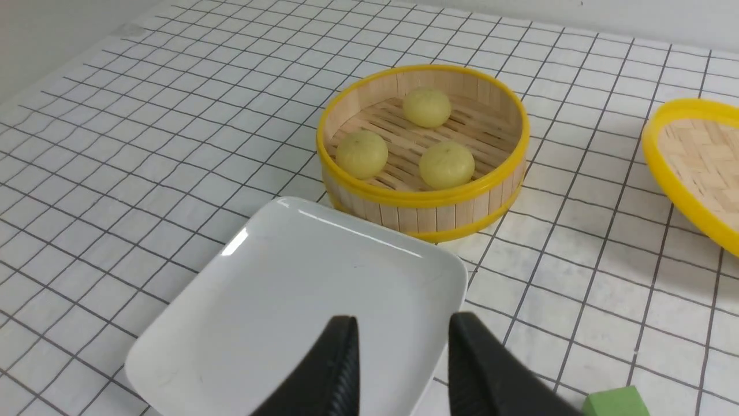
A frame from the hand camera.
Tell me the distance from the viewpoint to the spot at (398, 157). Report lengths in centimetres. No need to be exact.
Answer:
Roughly 58 cm
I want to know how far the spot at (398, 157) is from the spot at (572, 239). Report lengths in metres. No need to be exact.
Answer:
Roughly 0.20 m
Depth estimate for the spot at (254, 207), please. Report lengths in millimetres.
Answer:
Roughly 592 mm
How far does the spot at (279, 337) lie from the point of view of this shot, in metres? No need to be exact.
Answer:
Roughly 0.47 m
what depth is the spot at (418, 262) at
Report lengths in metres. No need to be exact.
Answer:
Roughly 0.49 m
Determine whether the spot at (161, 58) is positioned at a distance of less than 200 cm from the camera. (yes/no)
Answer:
Yes
